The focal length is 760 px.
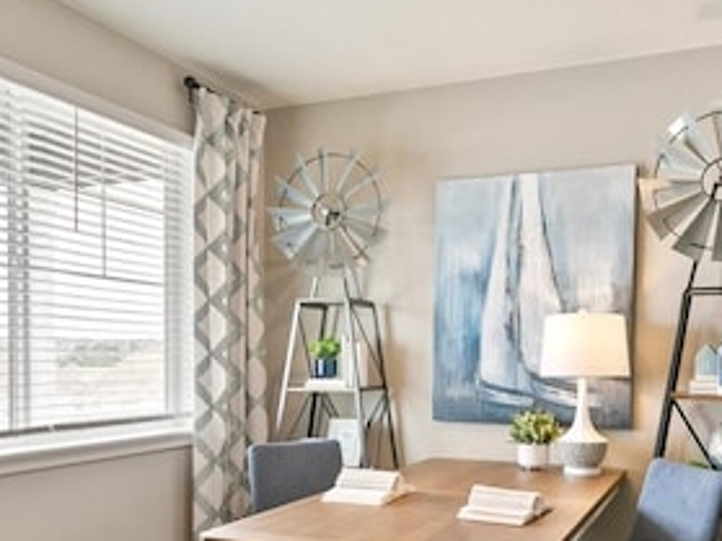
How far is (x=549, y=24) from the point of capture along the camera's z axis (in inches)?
128

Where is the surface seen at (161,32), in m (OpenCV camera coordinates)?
(-0.85, -1.02, 3.50)

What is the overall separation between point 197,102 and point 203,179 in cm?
37

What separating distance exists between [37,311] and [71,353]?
0.24m

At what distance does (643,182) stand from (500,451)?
1441mm

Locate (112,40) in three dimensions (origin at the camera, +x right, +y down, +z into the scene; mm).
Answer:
(-1062, -977, 3497)

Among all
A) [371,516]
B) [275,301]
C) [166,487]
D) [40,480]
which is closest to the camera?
[371,516]

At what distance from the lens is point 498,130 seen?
3.83m

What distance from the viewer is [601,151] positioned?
357 centimetres

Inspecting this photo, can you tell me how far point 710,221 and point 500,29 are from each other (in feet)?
3.92

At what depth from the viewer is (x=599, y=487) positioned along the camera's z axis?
9.14 feet

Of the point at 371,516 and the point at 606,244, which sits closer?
the point at 371,516

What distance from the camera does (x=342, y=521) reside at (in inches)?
88.5

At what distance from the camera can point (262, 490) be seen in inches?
119

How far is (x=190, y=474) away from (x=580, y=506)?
2011 millimetres

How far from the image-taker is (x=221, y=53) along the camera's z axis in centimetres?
372

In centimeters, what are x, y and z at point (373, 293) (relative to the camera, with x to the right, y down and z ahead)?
(8, 14, 403)

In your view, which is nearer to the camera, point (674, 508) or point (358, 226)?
point (674, 508)

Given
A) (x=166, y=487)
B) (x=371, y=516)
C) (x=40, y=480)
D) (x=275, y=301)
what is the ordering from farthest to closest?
(x=275, y=301) > (x=166, y=487) > (x=40, y=480) > (x=371, y=516)

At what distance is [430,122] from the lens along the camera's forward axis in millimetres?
3998

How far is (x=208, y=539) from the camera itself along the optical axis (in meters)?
2.09

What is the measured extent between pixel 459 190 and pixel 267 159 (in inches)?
47.4

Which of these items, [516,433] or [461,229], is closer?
[516,433]
